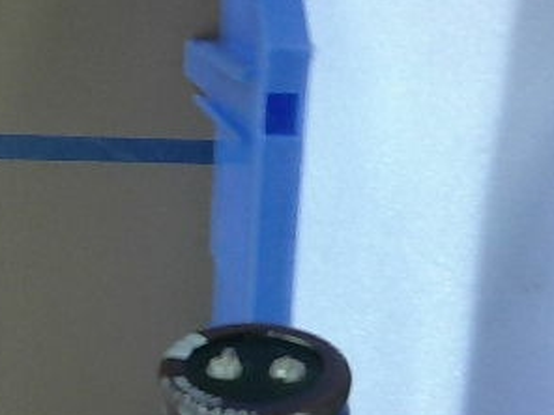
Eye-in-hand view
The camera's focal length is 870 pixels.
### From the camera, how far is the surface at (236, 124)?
~9.6 inches

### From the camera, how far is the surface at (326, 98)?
~12.6 inches

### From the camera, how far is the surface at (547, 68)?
~13.3 inches

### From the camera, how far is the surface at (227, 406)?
~5.1 inches

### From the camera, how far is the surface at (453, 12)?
~12.7 inches

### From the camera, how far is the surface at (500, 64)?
~13.1 inches

